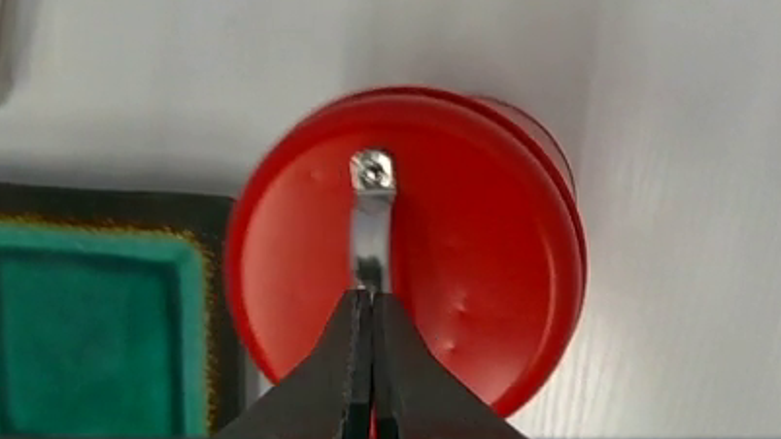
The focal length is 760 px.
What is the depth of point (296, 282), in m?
0.23
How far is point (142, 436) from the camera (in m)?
0.43
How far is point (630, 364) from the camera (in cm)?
36.5
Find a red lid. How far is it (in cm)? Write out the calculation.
Position in the image: (486, 239)
Opposite edges: (233, 216), (583, 269)
Size in pixels = sqrt((583 - 233)**2 + (269 - 216)**2) = 354 px
True size ~ 10.2 cm
Distance from the camera = focal length * true size / size in pixels = 760 * 10.2 / 354 = 21.9 cm
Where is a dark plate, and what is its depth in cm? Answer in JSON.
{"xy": [68, 307], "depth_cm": 42.7}
